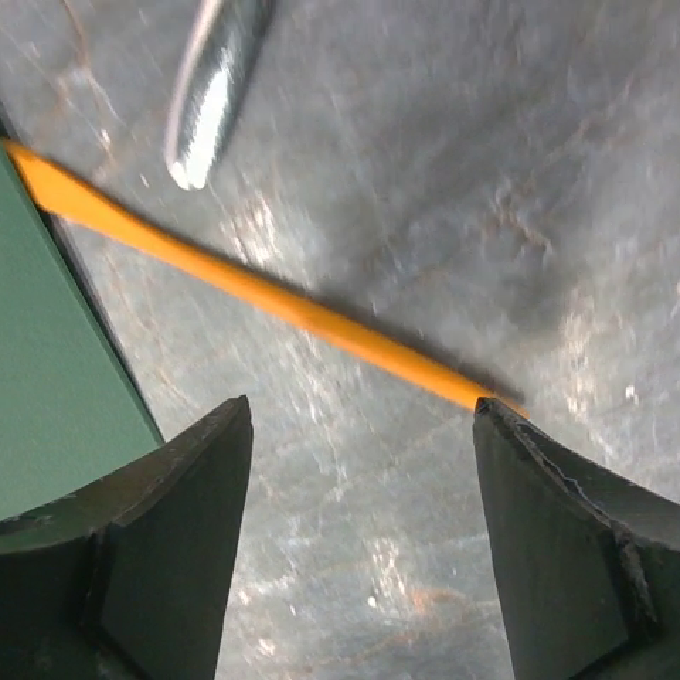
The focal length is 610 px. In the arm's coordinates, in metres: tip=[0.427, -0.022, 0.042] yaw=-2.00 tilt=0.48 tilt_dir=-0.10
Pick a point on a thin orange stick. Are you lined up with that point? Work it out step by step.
Thin orange stick: at (64, 194)
Spot straight below the gripper: (379, 359)
Offset right in the picture ~ -0.089 m
Offset up in the picture ~ 0.044 m
Picture right, in the arm's axes = (cos(yaw), sin(yaw)) = (cos(-2.00), sin(-2.00)) = (-0.416, -0.909)
Picture up, in the arm's axes = (-sin(yaw), cos(yaw)) = (0.909, -0.416)
Move = offset right * picture right + offset up * picture up = -0.089 * (-0.416, -0.909) + 0.044 * (0.909, -0.416) = (0.077, 0.063) m
Goal = tip + move = (0.427, -0.022) + (0.077, 0.063) = (0.504, 0.041) m
Distance to move = sqrt(0.077**2 + 0.063**2) = 0.099 m
Lined up (within 0.02 m)? 0.099 >= 0.02, so no
